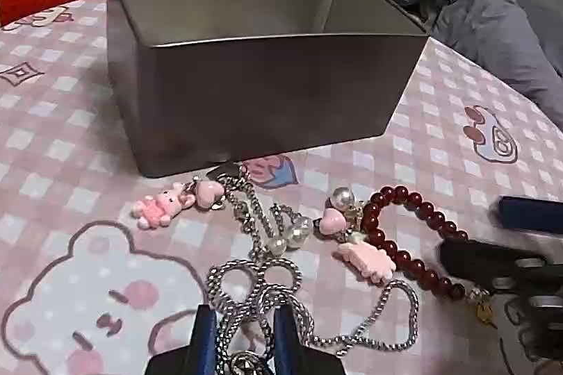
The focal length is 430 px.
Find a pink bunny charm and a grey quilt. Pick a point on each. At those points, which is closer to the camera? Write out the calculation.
Pink bunny charm: at (155, 211), depth: about 17.1 cm
Grey quilt: at (498, 26), depth: about 74.6 cm
Comparison: 17.1 < 74.6
Closer: pink bunny charm
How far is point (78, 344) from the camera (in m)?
0.135
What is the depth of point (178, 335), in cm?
14.4
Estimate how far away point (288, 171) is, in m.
0.203
